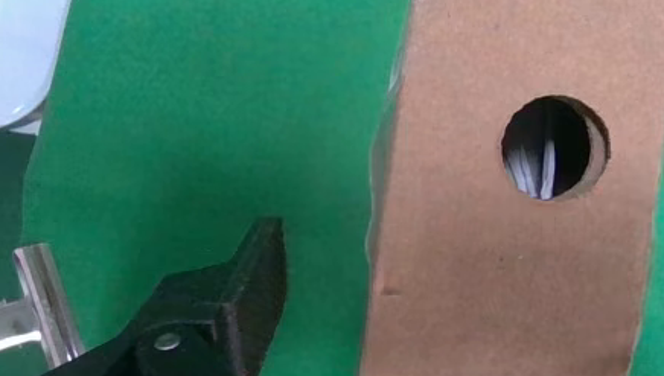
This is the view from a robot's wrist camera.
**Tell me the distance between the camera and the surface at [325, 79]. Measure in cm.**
37.0cm.

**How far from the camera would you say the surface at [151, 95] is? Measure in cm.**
39.0cm.

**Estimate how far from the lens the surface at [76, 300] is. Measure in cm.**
40.1cm.

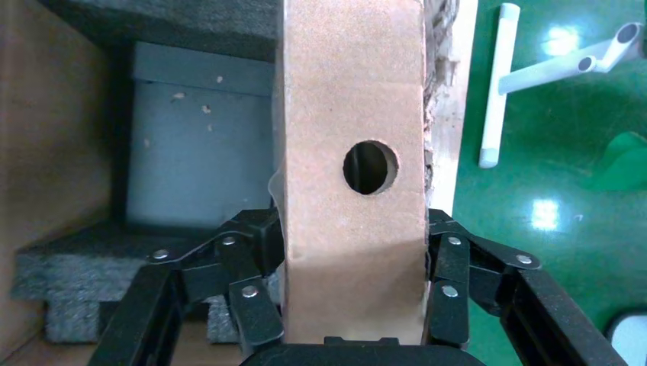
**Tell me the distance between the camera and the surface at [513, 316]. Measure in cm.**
10.4cm.

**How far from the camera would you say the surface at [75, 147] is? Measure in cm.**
34.4cm.

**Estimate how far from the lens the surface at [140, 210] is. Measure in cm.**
41.0cm.

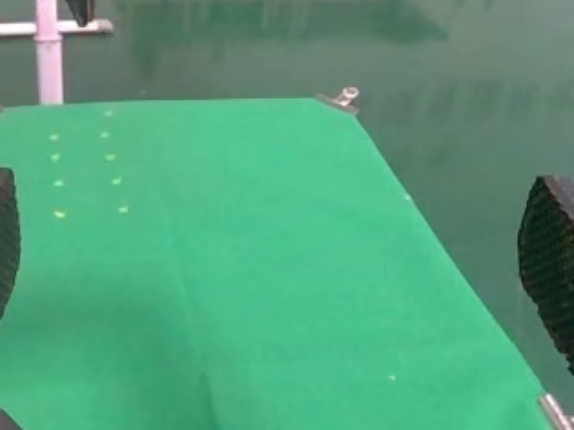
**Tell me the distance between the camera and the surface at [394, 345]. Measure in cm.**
89.1cm.

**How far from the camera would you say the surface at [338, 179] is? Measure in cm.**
113.8cm.

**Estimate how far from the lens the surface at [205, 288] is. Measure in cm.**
93.2cm.

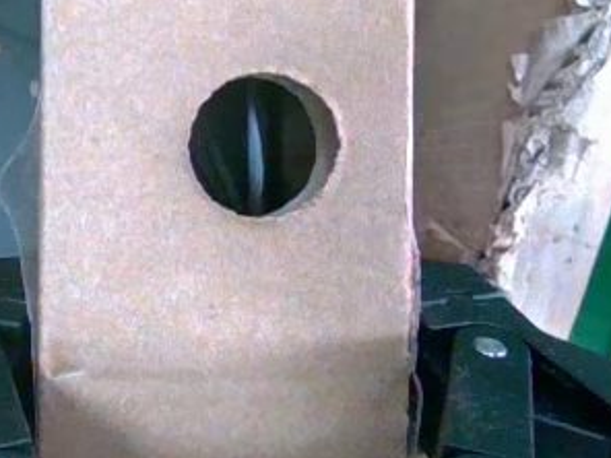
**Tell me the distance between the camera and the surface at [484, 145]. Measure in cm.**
31.5cm.

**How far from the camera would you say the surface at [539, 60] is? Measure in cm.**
30.0cm.

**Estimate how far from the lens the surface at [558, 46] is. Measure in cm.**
29.3cm.

